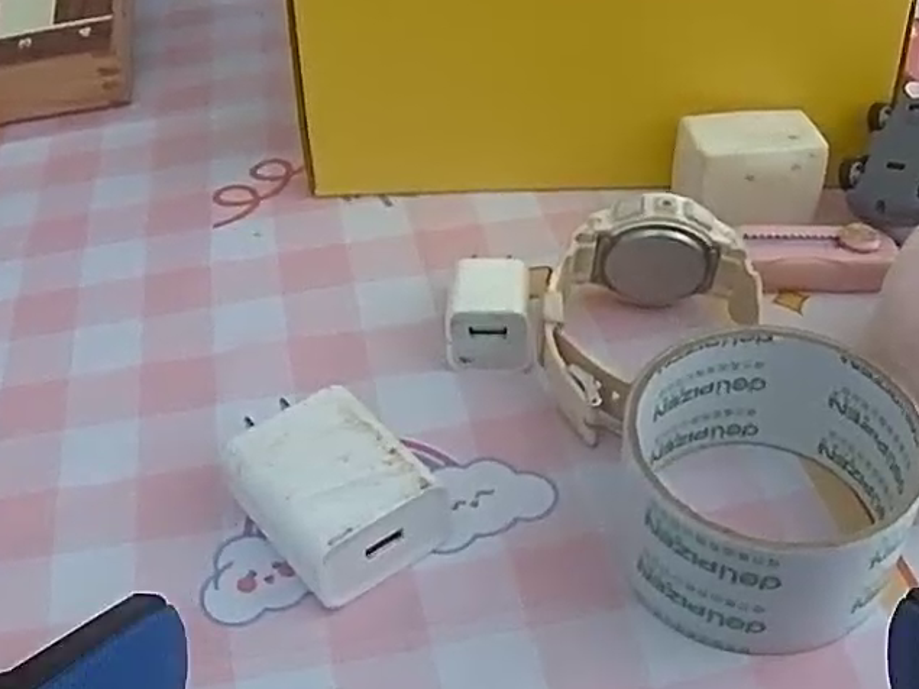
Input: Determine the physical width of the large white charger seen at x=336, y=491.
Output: 4.6 centimeters or so.
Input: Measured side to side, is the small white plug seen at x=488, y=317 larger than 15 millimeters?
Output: Yes.
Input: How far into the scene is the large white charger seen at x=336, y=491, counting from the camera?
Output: It's roughly 28.0 centimeters from the lens.
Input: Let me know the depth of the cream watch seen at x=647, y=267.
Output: It's 36.4 centimeters away.
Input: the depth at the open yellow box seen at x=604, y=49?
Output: Approximately 39.7 centimeters.
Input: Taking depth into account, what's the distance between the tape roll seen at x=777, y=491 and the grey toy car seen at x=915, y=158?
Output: Around 15.3 centimeters.
